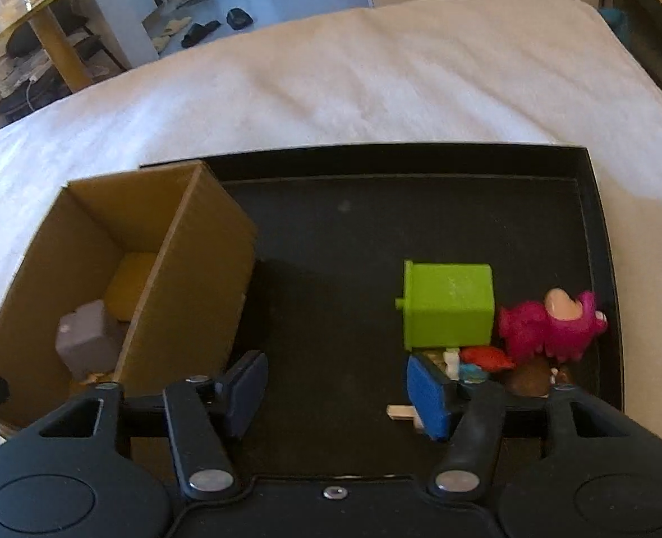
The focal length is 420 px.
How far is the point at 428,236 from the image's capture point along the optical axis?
28.3 centimetres

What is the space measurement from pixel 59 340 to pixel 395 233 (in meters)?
0.254

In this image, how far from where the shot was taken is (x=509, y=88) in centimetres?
36.5

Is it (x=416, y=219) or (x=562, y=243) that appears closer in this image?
(x=562, y=243)

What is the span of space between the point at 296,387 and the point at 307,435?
3.1 centimetres

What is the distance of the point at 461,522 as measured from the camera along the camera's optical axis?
0.048m

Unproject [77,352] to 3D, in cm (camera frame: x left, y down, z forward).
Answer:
(17.7, 5.9, 25.2)

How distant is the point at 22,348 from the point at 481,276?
0.311 meters

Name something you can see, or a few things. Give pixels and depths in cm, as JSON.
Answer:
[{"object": "yellow-legged side table", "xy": [38, 23], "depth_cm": 77.2}, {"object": "small toys", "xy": [483, 359], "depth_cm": 20.6}]

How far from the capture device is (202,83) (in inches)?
21.19

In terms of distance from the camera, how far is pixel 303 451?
22.5cm

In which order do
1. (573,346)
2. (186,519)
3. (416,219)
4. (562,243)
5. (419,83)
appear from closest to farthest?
1. (186,519)
2. (573,346)
3. (562,243)
4. (416,219)
5. (419,83)

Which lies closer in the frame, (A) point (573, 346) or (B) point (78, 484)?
(B) point (78, 484)

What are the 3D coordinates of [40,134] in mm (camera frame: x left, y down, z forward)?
(586, -267, 665)

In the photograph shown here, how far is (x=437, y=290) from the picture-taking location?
21.2 centimetres

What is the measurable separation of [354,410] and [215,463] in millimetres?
180

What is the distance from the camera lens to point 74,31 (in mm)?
1254

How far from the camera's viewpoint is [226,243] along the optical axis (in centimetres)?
25.2
